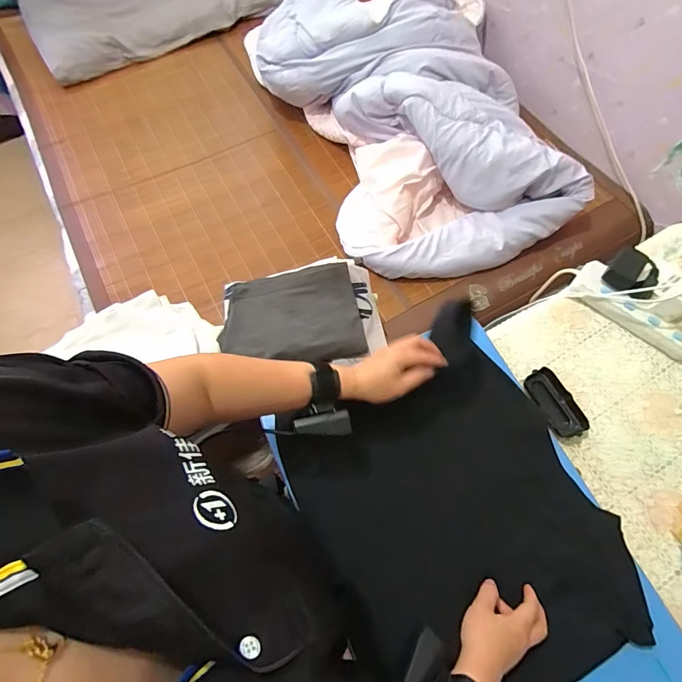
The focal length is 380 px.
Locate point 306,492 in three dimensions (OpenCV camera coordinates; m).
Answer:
(-0.050, 0.220, 0.555)

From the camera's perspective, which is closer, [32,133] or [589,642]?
[589,642]

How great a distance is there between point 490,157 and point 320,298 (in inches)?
22.87

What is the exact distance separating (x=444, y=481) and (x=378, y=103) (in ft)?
3.18

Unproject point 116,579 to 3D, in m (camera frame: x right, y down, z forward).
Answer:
(-0.094, 0.100, 0.160)

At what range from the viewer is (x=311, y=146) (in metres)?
1.30

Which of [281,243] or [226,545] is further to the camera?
[281,243]

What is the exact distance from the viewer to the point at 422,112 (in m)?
0.97

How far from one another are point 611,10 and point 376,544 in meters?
1.34

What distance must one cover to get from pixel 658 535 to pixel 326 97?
134.0 centimetres

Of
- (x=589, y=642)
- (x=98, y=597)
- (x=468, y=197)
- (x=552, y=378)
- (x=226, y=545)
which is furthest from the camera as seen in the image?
(x=468, y=197)

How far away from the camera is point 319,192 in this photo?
1.24 metres

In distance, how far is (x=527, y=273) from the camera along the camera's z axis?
3.551 ft

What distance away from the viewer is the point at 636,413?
0.62 meters

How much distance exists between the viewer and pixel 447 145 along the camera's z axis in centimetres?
98.7

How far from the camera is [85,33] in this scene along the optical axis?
146.2 cm

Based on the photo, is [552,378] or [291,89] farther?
[291,89]

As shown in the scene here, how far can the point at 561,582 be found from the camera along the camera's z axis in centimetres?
50.7

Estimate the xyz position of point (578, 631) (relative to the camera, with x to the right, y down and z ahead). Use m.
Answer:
(0.304, 0.371, 0.489)

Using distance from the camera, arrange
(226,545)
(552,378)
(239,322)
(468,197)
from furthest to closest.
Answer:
(468,197)
(239,322)
(552,378)
(226,545)

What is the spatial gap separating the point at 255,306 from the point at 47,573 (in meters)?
0.66

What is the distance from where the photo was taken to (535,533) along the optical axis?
532mm

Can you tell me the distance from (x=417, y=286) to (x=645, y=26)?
0.80 metres
